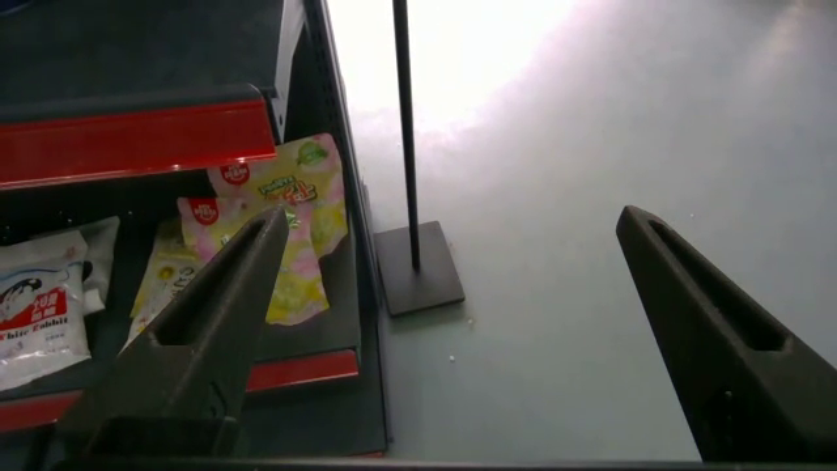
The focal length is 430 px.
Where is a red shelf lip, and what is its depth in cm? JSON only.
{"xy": [199, 136], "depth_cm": 26.9}
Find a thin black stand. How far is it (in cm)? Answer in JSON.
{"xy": [423, 287], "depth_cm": 114.3}
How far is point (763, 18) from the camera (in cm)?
180.2
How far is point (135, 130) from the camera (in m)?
0.26
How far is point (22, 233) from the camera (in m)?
0.70
